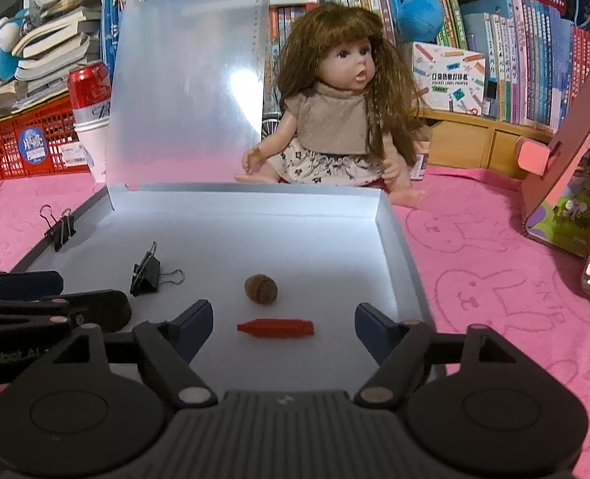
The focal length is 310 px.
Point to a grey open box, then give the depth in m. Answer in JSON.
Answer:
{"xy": [391, 232], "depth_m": 0.242}

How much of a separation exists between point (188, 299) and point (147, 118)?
28.7 cm

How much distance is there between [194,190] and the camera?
298mm

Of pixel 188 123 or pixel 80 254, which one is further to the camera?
pixel 188 123

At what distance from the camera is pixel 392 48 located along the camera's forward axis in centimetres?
30.3

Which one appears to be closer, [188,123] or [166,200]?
[166,200]

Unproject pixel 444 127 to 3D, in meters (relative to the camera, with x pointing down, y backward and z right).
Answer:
(-0.157, -0.387, 0.213)

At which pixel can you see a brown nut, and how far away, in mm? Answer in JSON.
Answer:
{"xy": [261, 288], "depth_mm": 199}

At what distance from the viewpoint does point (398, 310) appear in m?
0.199

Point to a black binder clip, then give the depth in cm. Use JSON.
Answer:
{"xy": [146, 272], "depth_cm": 20.9}

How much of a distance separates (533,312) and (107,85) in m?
0.551

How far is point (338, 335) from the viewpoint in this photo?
7.25 inches

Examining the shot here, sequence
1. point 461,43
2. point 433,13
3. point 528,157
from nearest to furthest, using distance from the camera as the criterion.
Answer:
point 528,157
point 433,13
point 461,43

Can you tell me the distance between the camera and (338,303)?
206 mm

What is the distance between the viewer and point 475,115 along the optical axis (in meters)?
0.379

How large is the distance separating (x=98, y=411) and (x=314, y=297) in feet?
0.574

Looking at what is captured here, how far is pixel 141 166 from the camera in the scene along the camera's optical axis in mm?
373

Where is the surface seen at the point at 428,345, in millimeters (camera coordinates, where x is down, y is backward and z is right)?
(31, -80, 39)

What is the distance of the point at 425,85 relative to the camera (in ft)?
1.210

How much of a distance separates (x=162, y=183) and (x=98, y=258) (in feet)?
0.349
